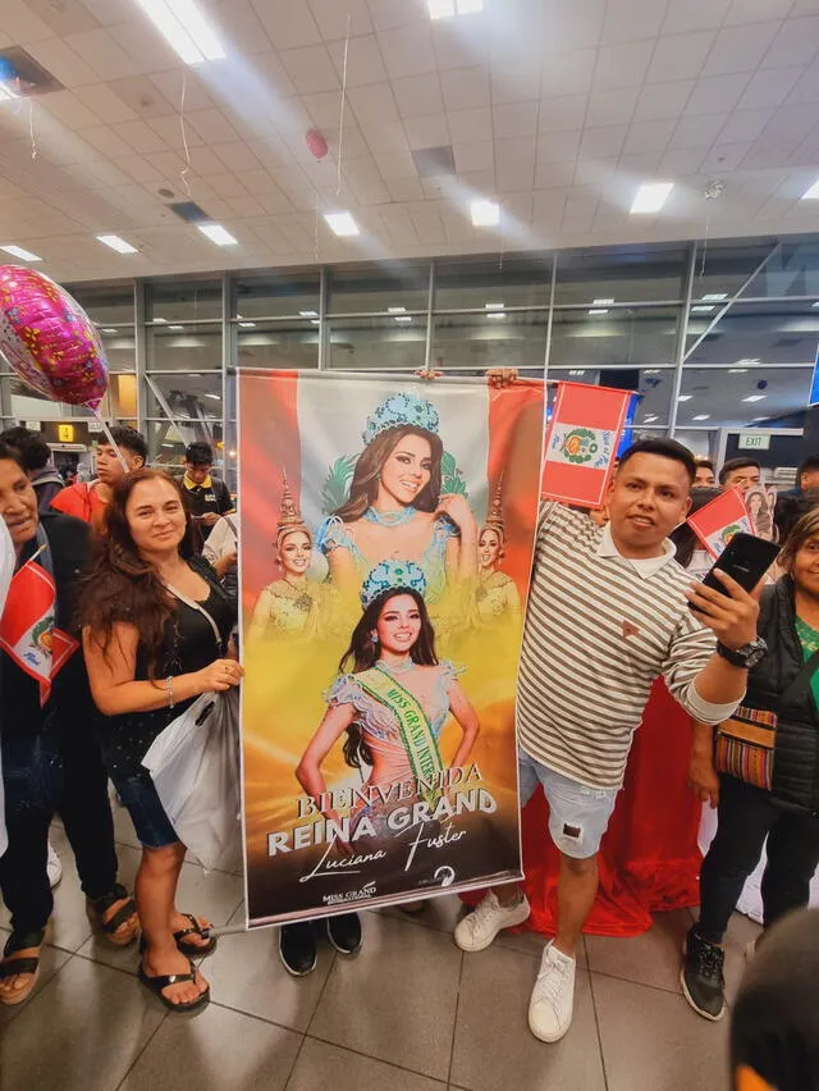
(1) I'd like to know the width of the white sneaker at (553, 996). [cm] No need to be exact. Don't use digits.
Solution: ten centimetres
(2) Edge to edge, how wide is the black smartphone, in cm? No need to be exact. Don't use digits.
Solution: nine centimetres
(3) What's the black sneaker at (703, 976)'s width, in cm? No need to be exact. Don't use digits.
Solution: eleven centimetres
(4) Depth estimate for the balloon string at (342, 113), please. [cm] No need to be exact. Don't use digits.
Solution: three hundred thirty-one centimetres
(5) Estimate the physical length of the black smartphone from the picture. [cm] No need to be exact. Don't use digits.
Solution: eighteen centimetres
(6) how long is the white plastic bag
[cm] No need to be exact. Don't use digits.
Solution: thirty-nine centimetres
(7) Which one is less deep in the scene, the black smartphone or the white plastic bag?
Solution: the black smartphone
